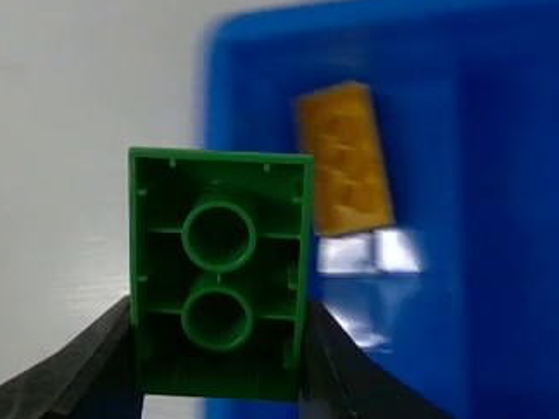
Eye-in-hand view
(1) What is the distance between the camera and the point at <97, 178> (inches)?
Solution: 14.9
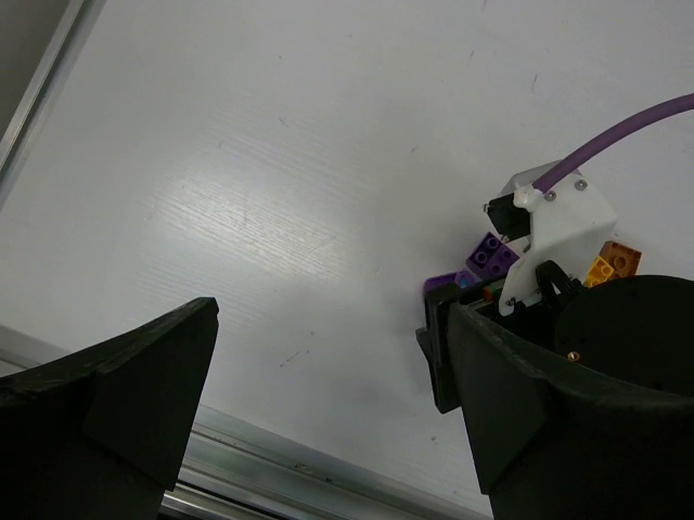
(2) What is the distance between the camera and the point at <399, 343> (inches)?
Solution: 14.4
